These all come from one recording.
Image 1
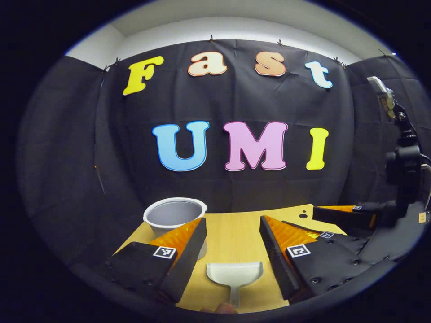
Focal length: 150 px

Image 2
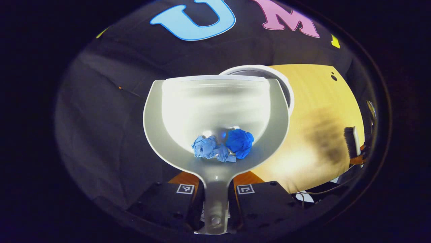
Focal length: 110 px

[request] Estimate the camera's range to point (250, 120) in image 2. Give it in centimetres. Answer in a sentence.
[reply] The distance between the lens and point (250, 120) in image 2 is 15.0 cm.
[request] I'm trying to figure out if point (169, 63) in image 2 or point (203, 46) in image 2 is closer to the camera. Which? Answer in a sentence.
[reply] Of point (203, 46) in image 2 and point (169, 63) in image 2, the one nearer the lens is point (203, 46) in image 2.
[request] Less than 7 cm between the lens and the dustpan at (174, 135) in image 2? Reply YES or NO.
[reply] NO
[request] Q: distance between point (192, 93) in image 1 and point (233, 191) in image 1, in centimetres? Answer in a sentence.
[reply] The vector from point (192, 93) in image 1 to point (233, 191) in image 1 has a length of 64.2 cm.
